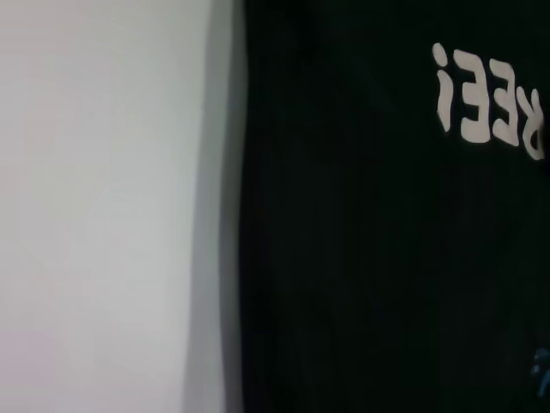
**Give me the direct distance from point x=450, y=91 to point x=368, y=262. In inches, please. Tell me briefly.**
Straight line: 4.9 inches.

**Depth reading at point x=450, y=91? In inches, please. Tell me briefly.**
About 11.7 inches.

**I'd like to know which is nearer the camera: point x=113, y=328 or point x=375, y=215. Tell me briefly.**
Should be point x=113, y=328.

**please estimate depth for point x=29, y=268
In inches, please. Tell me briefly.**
Roughly 5.9 inches from the viewpoint.

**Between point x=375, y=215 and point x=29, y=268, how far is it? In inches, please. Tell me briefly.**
Close to 5.8 inches.

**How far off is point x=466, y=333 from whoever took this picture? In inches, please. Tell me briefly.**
Roughly 10.9 inches from the viewpoint.

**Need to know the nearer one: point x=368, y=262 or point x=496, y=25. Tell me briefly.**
point x=368, y=262

